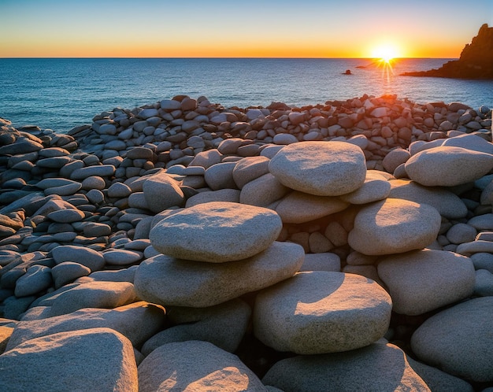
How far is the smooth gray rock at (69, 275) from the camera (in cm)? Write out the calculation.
Opposite edges: (53, 285), (90, 269)
Real size ~ 39.1 cm
Size in the image = sqrt((90 - 53)**2 + (285 - 269)**2) = 40 px
Focal length ~ 400 px
Depth = focal length * real size / size in the image = 400 * 39.1 / 40 = 391.0 cm
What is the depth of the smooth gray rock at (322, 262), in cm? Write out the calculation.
Opposite edges: (303, 262), (340, 262)
Real size ~ 34.1 cm
Size in the image = 340 - 303 = 37 px
Depth = focal length * real size / size in the image = 400 * 34.1 / 37 = 368.6 cm
